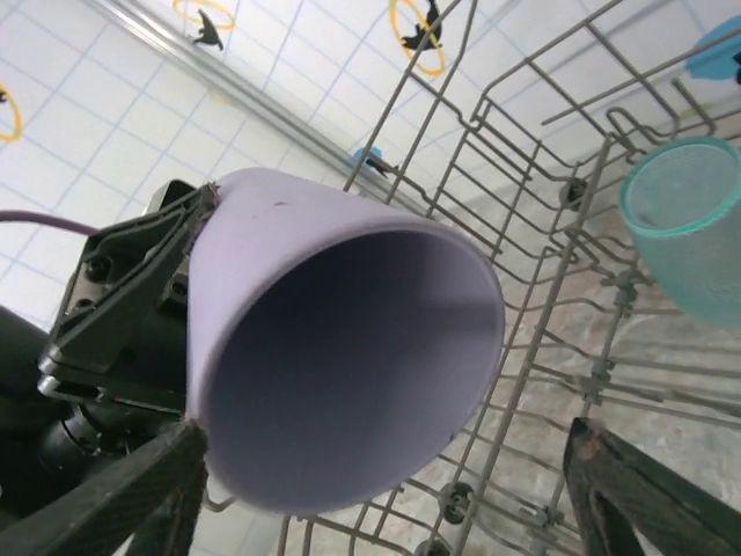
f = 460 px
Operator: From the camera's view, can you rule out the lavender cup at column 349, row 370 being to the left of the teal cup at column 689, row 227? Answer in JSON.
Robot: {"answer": "no"}
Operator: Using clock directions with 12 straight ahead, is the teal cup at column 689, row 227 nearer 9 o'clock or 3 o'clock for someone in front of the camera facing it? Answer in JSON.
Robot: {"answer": "9 o'clock"}
